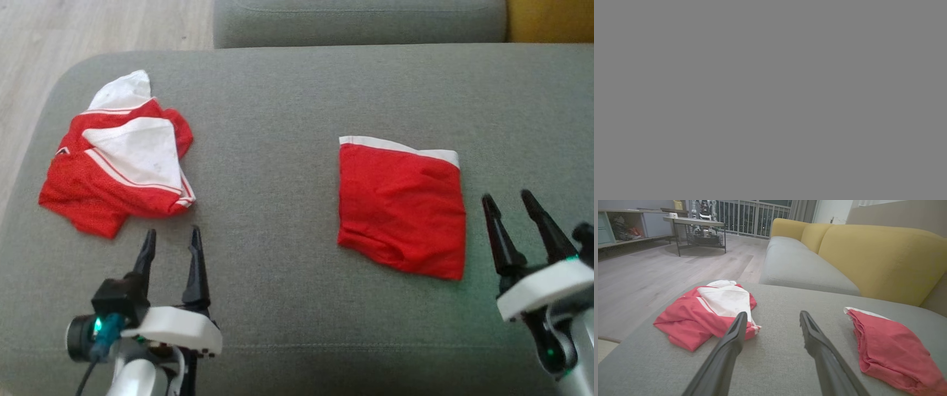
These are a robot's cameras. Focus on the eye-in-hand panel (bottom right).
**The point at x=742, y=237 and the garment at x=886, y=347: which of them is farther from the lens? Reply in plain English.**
Comparing the garment at x=886, y=347 and the point at x=742, y=237, the more distant object is the point at x=742, y=237.

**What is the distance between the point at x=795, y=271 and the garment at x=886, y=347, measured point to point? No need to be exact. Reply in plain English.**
Measured in 3D, the distance from the point at x=795, y=271 to the garment at x=886, y=347 is 58 centimetres.

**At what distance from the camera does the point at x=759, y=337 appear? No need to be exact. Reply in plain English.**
The scene depth at the point at x=759, y=337 is 27 centimetres.

